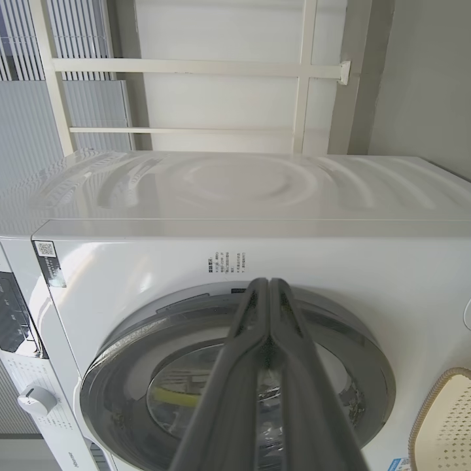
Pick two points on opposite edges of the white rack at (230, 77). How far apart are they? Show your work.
Physical span ≈ 90.9 cm
Edge pixels: (45, 77), (348, 77)
Span in pixels = 348 - 45 = 303 px
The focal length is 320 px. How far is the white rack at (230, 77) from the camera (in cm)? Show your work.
Depth = focal length × physical span / span in pixels = 320 × 90.9 / 303 = 96.0 cm
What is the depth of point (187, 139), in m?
1.156
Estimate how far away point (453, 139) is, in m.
0.622
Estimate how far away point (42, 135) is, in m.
1.107
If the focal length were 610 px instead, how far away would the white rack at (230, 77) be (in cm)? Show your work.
Depth = focal length × physical span / span in pixels = 610 × 90.9 / 303 = 183.0 cm
